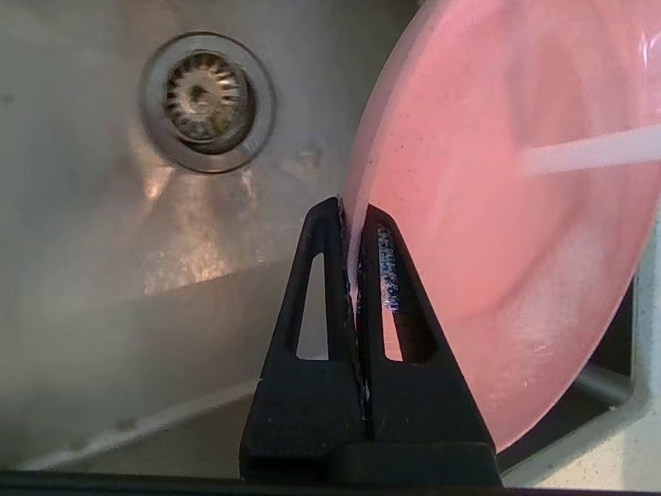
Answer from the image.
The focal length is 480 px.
For the drain located at (206, 100), the width is 12.0 centimeters.
Judging by eye, the drain located at (206, 100) is 42.0 centimeters from the camera.
